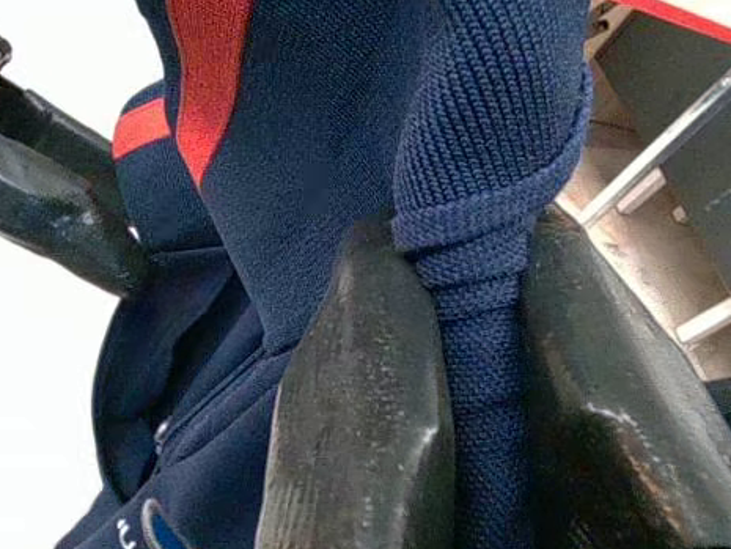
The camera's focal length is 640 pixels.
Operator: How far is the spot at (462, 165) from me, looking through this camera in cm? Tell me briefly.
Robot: 6.8cm from the camera.
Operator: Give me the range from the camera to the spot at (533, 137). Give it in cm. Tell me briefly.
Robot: About 6.7cm.
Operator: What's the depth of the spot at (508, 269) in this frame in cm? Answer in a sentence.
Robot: The depth is 6.9cm.
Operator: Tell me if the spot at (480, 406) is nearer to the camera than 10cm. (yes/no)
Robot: yes
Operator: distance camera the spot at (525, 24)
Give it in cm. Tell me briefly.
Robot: Depth: 6.2cm.
